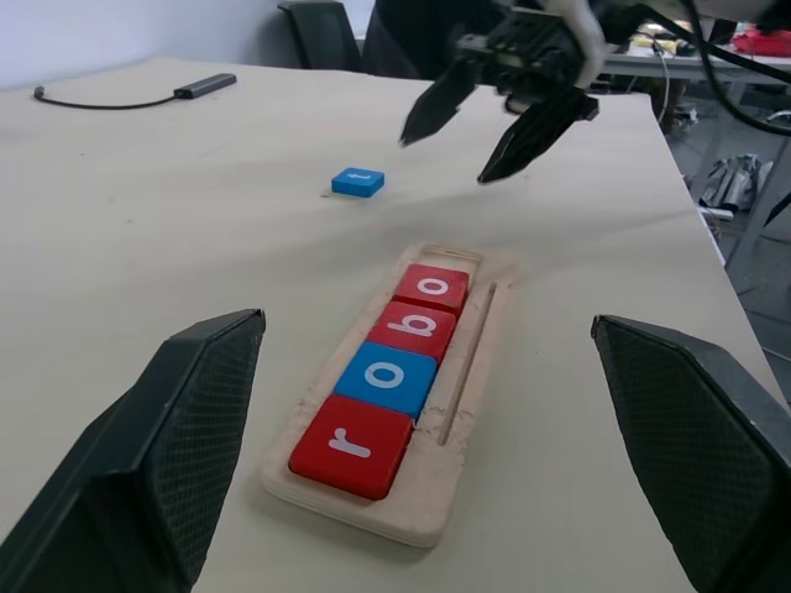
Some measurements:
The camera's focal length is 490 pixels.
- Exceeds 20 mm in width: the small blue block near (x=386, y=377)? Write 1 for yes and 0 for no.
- 1
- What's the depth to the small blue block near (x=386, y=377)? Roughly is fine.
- 172 mm
